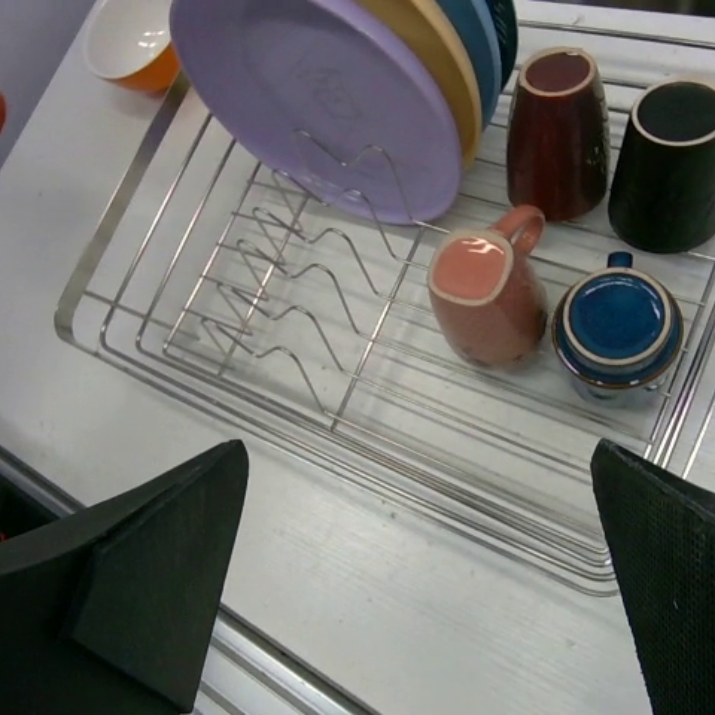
Question: For someone standing opposite the camera and facing it, is the brown cup at pixel x=559, y=137 to their right or left of the black cup at pixel x=671, y=179?
Answer: Right.

Question: If a cover slid in from the right edge of the image, would the brown cup at pixel x=559, y=137 be hidden after or before the black cup at pixel x=671, y=179?
Answer: After.

